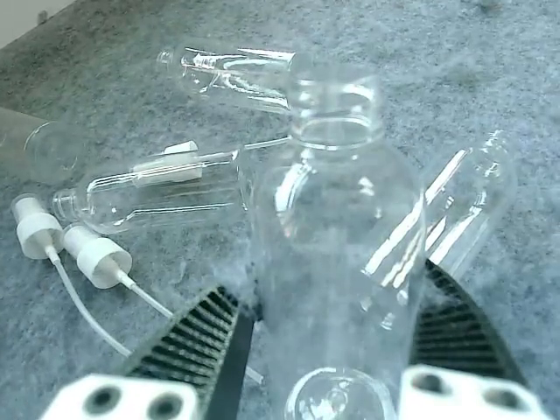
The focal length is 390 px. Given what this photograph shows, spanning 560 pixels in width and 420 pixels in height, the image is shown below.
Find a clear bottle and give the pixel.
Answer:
(337, 220)

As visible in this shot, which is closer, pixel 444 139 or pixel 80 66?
pixel 444 139

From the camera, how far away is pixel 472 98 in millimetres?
245

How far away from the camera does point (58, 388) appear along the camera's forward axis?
18.6 centimetres

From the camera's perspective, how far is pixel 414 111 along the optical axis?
0.247 metres

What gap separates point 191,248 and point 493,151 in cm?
17.6

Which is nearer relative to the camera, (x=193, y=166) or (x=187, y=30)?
(x=193, y=166)

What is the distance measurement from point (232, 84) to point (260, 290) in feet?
0.642

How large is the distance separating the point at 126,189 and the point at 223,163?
64 mm

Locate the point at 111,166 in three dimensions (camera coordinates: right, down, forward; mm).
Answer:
(-112, -28, 266)

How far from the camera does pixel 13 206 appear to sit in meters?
0.260

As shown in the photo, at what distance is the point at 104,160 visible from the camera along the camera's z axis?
0.271 m

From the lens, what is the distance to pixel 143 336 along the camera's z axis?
0.637ft

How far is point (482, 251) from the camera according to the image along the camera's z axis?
188mm

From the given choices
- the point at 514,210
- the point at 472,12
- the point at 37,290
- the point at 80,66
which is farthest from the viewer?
the point at 80,66

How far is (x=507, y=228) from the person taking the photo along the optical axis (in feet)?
0.630

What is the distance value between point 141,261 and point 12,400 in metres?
0.086

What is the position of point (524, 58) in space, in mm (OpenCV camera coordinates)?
(159, -98, 257)
